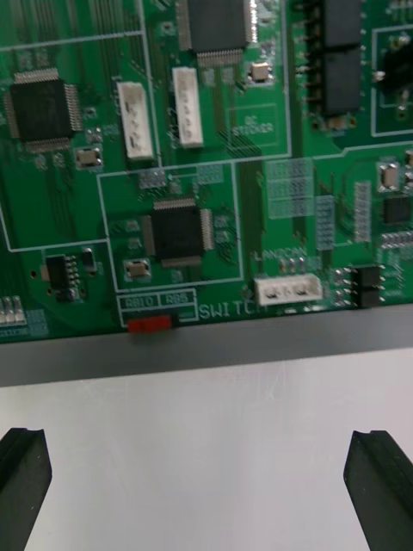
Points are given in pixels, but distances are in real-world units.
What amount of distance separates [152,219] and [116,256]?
11 millimetres

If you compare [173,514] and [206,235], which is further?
[173,514]

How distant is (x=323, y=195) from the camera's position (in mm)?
66

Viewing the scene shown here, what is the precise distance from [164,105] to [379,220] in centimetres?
4.7

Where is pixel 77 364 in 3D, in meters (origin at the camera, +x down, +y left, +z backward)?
(0.019, 0.027, -0.074)

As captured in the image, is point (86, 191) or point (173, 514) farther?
point (173, 514)

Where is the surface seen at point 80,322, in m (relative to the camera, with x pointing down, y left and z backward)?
(0.010, 0.026, -0.072)

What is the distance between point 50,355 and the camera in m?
0.074

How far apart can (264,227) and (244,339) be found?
24mm

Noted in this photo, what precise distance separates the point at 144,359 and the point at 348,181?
56 mm

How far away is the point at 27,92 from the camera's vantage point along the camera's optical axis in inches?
2.38

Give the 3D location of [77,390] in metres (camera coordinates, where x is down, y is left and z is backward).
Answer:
(0.073, 0.079, -0.215)

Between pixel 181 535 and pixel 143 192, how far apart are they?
0.899 ft

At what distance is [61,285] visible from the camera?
0.229ft

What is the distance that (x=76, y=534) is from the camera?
0.244 meters

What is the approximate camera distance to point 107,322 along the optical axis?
0.236 ft

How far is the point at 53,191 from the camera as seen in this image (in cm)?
6.5

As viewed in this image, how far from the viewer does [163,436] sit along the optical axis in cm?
22.5

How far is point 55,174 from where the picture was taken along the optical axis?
6.5 cm

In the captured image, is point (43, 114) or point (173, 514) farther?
point (173, 514)
